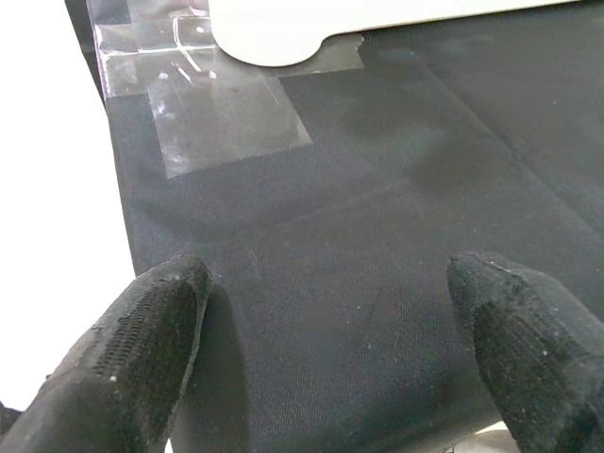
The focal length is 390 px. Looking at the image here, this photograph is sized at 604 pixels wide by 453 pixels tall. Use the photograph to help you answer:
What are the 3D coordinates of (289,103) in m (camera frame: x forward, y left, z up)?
(0.179, 0.007, 0.058)

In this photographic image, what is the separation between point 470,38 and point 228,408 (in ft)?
0.802

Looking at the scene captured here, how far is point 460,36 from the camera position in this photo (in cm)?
23.3

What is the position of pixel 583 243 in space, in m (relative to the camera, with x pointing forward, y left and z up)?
(0.143, -0.105, -0.006)

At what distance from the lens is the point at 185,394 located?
91 millimetres

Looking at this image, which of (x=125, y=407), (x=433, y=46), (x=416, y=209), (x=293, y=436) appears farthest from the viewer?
(x=433, y=46)

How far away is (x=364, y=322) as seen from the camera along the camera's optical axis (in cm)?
11.4

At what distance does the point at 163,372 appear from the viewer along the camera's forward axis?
71 mm

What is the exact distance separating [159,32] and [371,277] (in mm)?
174

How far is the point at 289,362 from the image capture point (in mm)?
104

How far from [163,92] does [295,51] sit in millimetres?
72

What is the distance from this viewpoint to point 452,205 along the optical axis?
0.150 metres

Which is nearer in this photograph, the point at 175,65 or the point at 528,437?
the point at 528,437

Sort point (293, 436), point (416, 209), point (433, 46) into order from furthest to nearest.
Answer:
point (433, 46), point (416, 209), point (293, 436)

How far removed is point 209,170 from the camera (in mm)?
148

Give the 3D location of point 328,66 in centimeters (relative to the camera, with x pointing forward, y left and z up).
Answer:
(19.9, -1.2, 8.4)

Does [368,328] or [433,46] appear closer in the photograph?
[368,328]

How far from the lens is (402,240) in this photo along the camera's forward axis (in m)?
0.136

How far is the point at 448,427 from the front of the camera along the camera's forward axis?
100mm

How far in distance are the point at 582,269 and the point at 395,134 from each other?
0.090 meters

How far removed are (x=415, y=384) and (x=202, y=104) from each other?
5.62 inches

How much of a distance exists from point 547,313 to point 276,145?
0.120m

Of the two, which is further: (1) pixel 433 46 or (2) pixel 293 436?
(1) pixel 433 46
